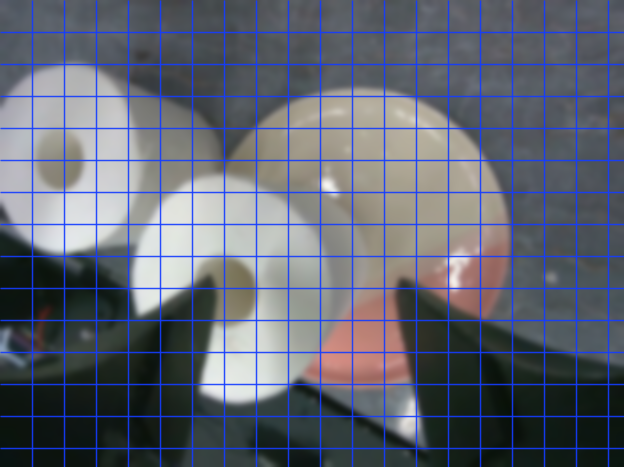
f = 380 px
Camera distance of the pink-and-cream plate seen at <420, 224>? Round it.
26 cm
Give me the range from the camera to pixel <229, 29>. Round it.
30 cm
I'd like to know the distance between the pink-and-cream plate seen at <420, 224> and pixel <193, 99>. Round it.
20 cm
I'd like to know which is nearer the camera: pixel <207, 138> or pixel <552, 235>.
pixel <552, 235>
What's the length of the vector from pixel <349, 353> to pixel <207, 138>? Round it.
19 cm
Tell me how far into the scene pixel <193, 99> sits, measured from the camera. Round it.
31 cm
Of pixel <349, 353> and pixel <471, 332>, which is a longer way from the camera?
pixel <349, 353>
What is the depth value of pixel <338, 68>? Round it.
27 cm
